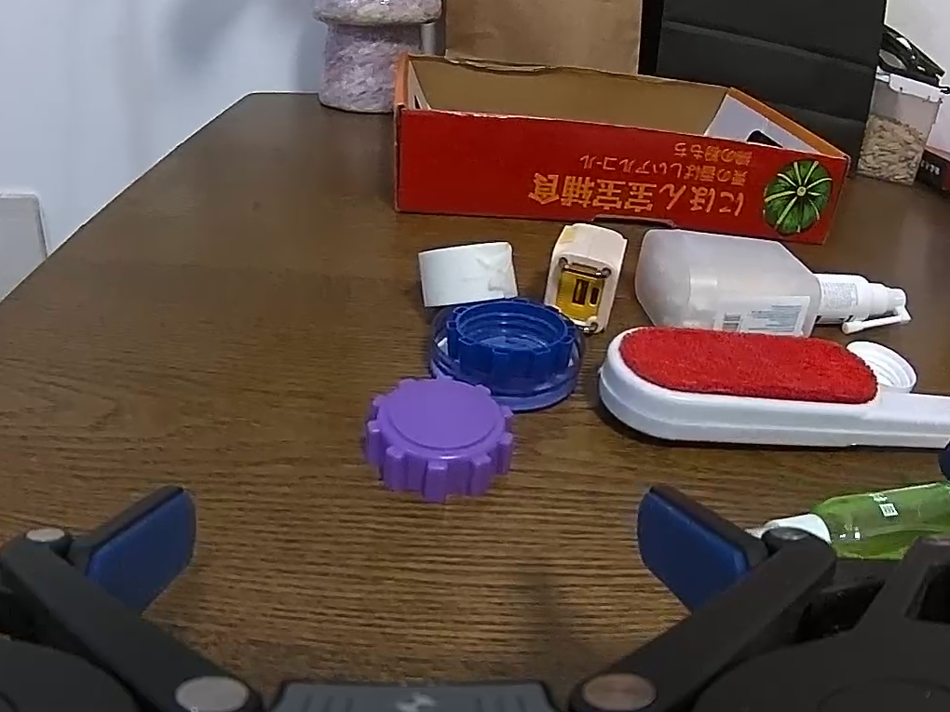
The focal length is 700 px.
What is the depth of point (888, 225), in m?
0.522
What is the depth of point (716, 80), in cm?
62.0
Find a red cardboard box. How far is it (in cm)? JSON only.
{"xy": [608, 170], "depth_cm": 43.0}
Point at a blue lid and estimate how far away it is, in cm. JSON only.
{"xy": [505, 355], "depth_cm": 26.7}
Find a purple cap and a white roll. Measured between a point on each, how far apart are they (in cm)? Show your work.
Purple cap: pixel (438, 423), depth ≈ 24.1 cm
White roll: pixel (468, 275), depth ≈ 30.9 cm
Offset in the image plane ≈ 5.9 cm
Depth offset = 30.9 - 24.1 = 6.8 cm
Straight-line distance = √(offset in the image plane² + depth offset²) = √(5.9² + 6.8²) = 9.0 cm
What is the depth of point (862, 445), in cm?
25.0
